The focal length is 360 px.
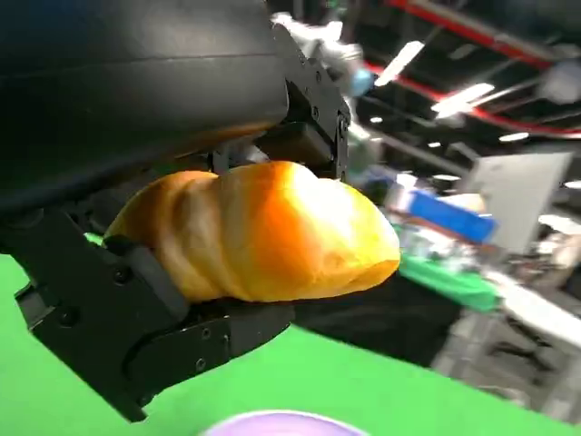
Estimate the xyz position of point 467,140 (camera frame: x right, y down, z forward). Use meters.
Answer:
(2.501, -1.157, 5.185)

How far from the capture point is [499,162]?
1.363m

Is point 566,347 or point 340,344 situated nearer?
point 340,344

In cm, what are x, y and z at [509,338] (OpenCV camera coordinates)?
(184.9, 103.1, 305.5)

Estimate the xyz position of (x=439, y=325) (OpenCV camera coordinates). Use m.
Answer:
(0.363, 0.268, 0.896)

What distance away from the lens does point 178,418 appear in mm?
245

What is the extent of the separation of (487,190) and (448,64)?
141.82 inches

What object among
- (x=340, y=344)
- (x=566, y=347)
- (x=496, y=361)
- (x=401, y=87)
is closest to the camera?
(x=340, y=344)

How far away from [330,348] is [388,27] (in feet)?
14.054

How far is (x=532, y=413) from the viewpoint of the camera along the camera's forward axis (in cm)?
46.5

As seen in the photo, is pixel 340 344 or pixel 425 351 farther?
pixel 425 351

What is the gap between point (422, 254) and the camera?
2.993 feet

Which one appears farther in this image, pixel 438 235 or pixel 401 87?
pixel 401 87

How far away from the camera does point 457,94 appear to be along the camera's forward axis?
4747mm

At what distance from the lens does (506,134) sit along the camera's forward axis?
510.8 cm

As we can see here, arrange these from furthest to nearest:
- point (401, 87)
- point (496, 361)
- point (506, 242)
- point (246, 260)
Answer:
1. point (401, 87)
2. point (496, 361)
3. point (506, 242)
4. point (246, 260)

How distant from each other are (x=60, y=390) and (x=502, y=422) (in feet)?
1.481

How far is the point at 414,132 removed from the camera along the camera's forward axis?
206.72 inches

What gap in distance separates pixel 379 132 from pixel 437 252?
464.5 centimetres

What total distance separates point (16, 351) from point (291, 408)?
0.693 feet

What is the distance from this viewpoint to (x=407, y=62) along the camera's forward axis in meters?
4.485

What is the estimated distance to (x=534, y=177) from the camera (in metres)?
1.185

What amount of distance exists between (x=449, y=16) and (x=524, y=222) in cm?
298.4
